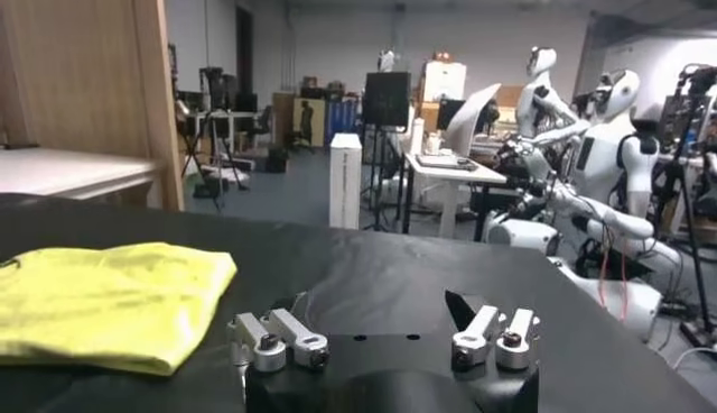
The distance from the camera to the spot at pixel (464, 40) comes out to 6.72 metres.
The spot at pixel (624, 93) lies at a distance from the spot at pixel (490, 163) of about 1.05 metres.
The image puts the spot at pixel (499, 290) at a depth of 0.56 metres.
